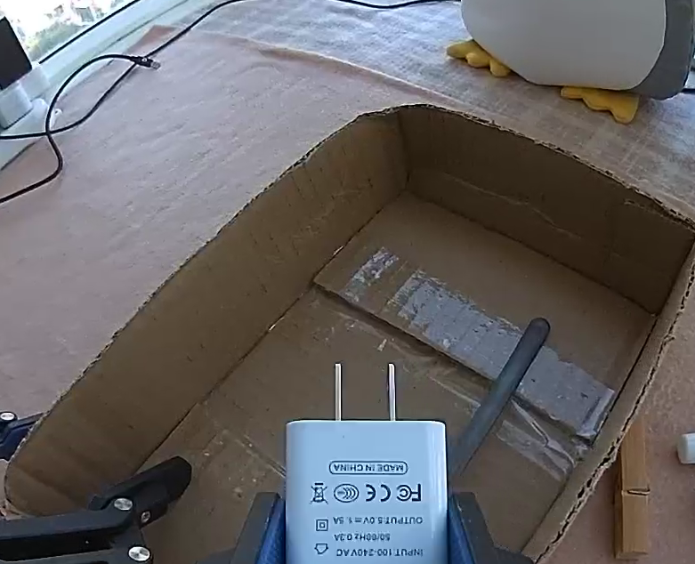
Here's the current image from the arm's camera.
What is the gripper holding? It is holding a white two-prong power adapter.
Hey, which is nearer the camera, the wooden clothespin at <633, 492> or the surface at <509, 374>? The wooden clothespin at <633, 492>
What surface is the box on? A cloth-covered surface by a window
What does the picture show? A gripper holds a white USB-style power adapter over an open cardboard box with a grey rod-like object inside, with a cable and a plush-like figure with yellow feet nearby.
What's the distance to the surface at <78, 38> from the camera position? 53.4 centimeters
Let me know the depth of the open cardboard box at <148, 336>. 21.4 centimeters
